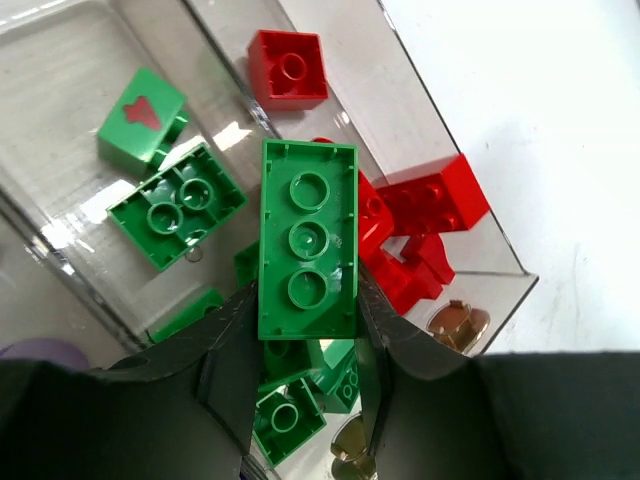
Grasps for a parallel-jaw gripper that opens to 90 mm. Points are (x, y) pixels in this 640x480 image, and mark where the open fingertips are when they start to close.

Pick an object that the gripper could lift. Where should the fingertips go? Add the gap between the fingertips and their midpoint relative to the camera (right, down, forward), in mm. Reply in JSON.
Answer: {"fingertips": [[77, 227], [214, 137]], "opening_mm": 69, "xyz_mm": [-74, -28, 167]}

